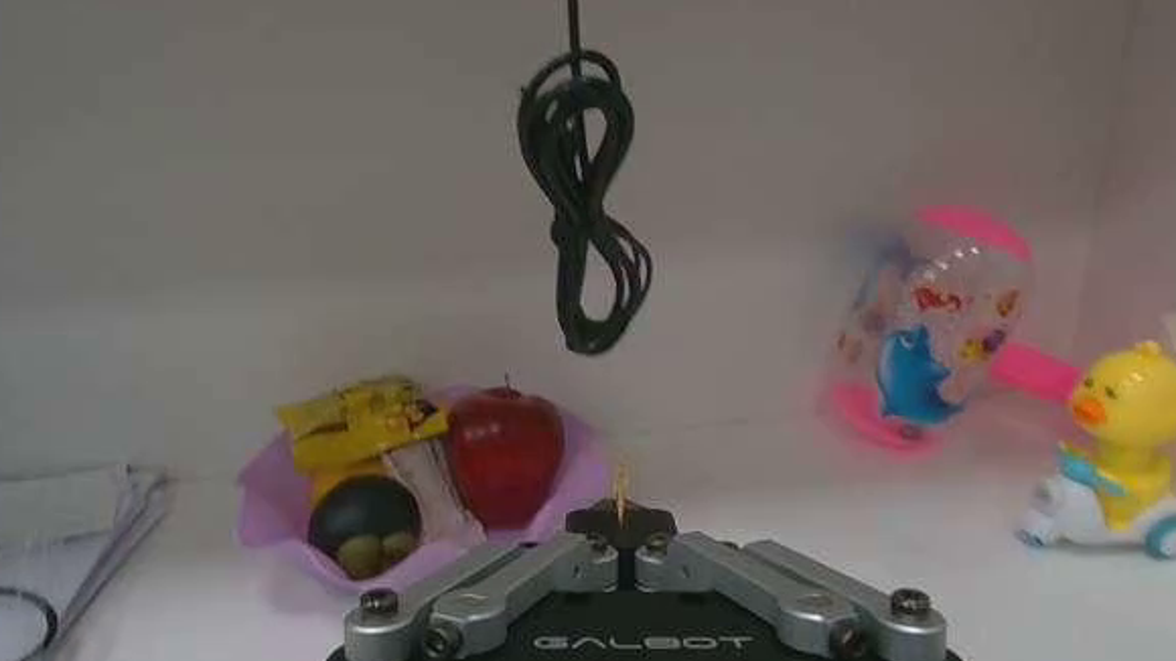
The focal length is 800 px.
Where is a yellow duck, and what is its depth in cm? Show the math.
Position in the image: (1112, 449)
Edges: (1105, 546), (1125, 349)
Size in the image = sqrt((1125 - 1105)**2 + (546 - 349)**2) = 198 px
Real size ~ 11.4 cm
Depth = focal length * real size / size in the image = 800 * 11.4 / 198 = 46.1 cm
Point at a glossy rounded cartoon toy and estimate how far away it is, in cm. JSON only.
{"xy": [935, 337], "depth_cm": 52.6}
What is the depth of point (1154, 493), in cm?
44.0
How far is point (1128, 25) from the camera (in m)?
0.57
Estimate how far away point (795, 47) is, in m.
0.54
